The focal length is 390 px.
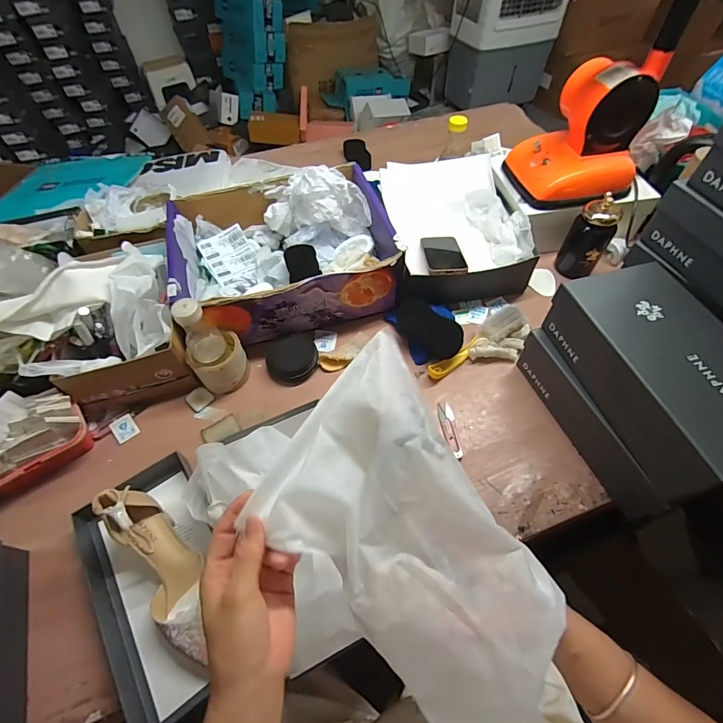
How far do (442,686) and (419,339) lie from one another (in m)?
0.506

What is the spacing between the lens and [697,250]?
21.10 inches

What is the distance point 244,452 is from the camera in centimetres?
45.8

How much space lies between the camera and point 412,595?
31.4 centimetres

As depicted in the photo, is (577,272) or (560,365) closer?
(560,365)

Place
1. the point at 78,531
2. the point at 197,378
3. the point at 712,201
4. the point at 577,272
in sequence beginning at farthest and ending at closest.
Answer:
the point at 577,272 → the point at 197,378 → the point at 78,531 → the point at 712,201

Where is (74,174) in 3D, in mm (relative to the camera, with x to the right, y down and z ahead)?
(-805, -524, 1097)

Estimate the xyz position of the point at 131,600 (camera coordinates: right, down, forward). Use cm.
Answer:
(-31.0, 32.2, 52.6)

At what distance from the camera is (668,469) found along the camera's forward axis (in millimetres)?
468

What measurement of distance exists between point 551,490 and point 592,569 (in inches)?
21.68

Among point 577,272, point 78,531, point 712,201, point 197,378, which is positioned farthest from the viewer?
point 577,272

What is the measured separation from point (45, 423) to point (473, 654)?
63.8 cm

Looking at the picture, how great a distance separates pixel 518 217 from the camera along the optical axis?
2.551ft

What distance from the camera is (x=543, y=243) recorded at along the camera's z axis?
34.13 inches

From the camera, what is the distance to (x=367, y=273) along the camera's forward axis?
0.688 m

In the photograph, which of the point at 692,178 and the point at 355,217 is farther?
the point at 355,217

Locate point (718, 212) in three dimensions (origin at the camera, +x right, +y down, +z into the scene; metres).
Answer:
(0.455, -0.190, 0.498)

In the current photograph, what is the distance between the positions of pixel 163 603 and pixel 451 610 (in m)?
0.394

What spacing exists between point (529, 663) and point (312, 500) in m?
0.201

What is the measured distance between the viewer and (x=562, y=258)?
829 mm

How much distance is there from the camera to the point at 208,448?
21.04 inches

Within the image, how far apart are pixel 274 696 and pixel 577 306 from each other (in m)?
0.555

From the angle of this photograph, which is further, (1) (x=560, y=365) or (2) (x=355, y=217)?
(2) (x=355, y=217)
